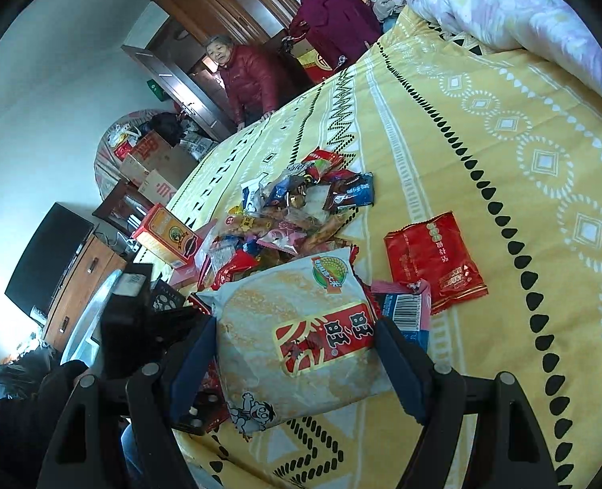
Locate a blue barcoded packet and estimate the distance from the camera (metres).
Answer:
(405,308), 0.174 metres

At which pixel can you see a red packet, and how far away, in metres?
[433,261], 0.195 metres

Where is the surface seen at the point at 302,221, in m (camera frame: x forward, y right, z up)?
(0.320, 0.002, 0.031)

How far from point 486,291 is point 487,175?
0.477 ft

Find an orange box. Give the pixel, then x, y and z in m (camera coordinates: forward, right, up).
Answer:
[165, 237], at (0.469, -0.290, 0.018)

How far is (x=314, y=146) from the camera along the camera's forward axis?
0.554 m

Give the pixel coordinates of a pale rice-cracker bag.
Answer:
(290, 304)

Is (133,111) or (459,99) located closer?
(459,99)

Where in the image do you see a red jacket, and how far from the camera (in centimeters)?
(249,81), 126.0 centimeters

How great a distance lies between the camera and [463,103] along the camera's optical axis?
30.9 cm

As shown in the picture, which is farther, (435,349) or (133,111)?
(133,111)

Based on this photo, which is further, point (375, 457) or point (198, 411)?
point (198, 411)

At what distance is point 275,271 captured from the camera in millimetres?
129

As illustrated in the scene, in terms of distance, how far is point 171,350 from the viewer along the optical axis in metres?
0.078

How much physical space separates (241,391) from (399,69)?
852mm

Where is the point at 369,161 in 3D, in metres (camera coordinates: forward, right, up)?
(0.384, 0.115, 0.140)

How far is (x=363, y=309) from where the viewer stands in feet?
0.371

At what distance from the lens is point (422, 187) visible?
27.5 cm

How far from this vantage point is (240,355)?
0.335ft

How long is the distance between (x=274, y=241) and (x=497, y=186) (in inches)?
11.30

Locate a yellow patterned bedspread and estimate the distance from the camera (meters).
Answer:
(476,121), 0.266 meters

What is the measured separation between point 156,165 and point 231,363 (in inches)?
81.50

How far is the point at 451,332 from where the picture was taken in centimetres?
16.0
